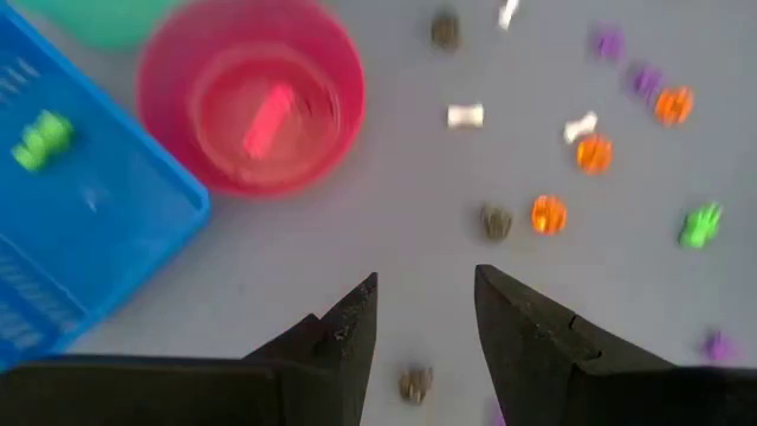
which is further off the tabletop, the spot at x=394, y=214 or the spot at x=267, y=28 The spot at x=267, y=28 is higher.
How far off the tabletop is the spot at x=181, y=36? Its height is 2.8 centimeters.
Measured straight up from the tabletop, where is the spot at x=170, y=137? It's 1.7 centimeters up.
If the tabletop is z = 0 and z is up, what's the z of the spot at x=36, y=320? Its height is 2.6 centimeters.
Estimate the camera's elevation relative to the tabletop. The camera is at 24.6 centimeters.
